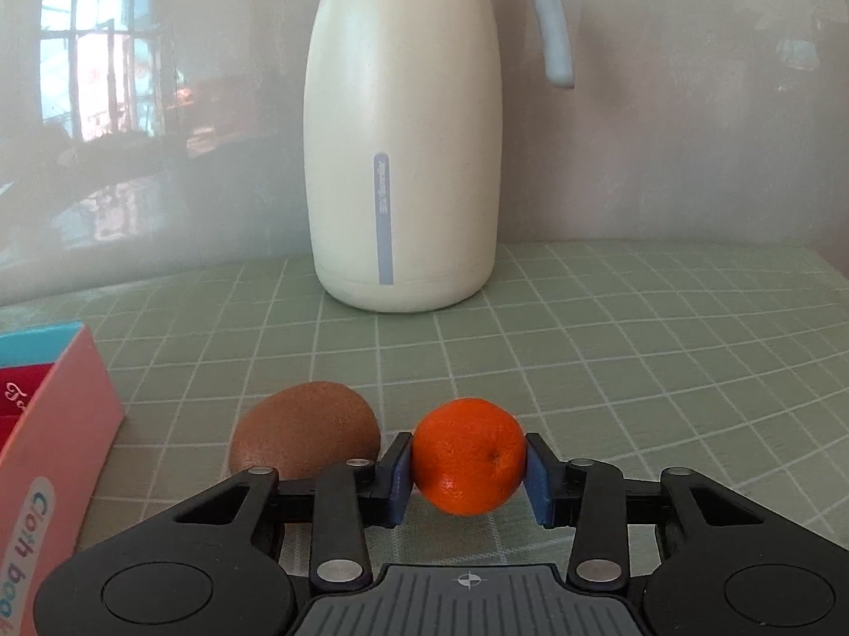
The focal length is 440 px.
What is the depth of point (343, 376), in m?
0.222
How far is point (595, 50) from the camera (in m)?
0.316
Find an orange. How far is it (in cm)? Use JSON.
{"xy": [468, 447], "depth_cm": 12.1}
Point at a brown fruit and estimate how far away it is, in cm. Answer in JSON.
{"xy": [310, 426], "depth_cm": 13.8}
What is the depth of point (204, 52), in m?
0.258
